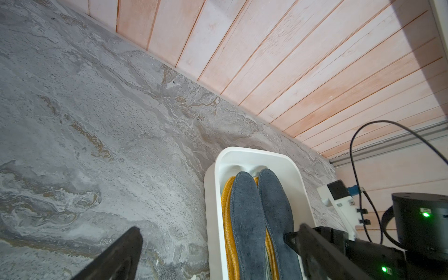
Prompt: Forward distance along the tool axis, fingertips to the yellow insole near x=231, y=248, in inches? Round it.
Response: Close to 3 inches.

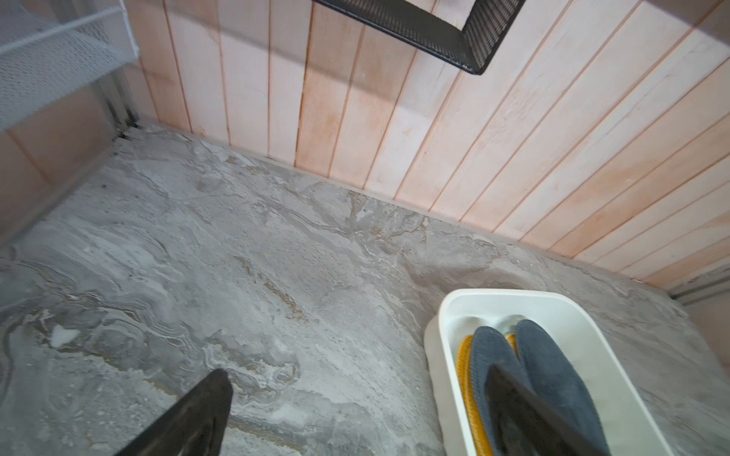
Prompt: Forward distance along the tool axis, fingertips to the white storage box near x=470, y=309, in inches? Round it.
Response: Close to 8 inches.

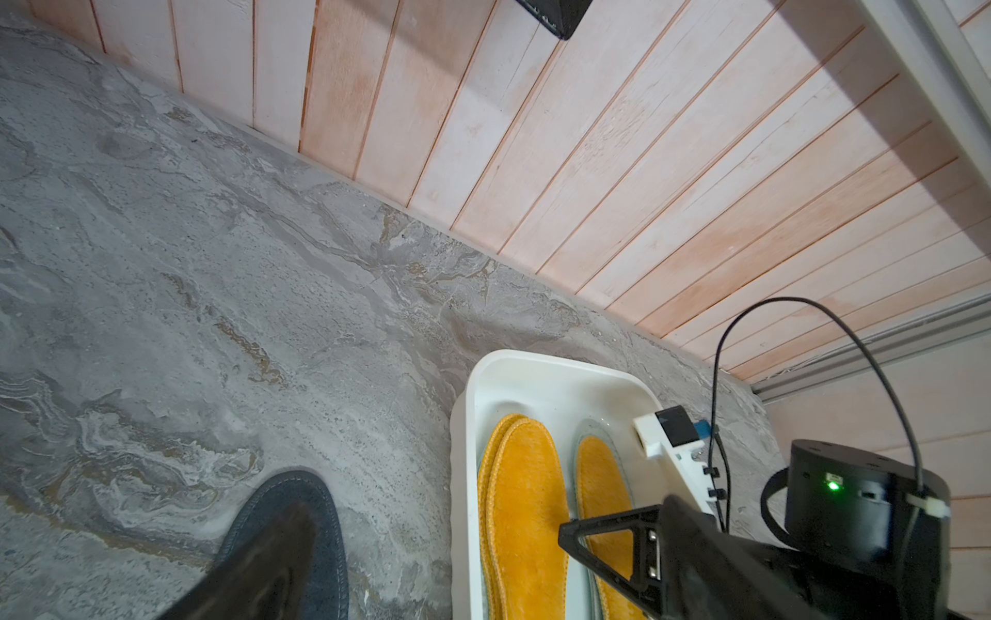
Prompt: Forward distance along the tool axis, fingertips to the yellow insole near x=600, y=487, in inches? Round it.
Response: Close to 7 inches.

